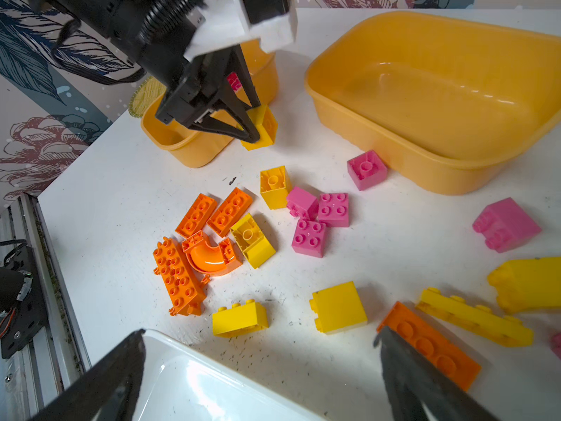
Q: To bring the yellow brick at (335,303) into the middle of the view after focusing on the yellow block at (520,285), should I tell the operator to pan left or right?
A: Left.
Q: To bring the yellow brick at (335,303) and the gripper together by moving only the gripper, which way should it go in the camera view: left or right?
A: Right.
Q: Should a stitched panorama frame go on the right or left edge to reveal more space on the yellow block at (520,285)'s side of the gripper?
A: Right.
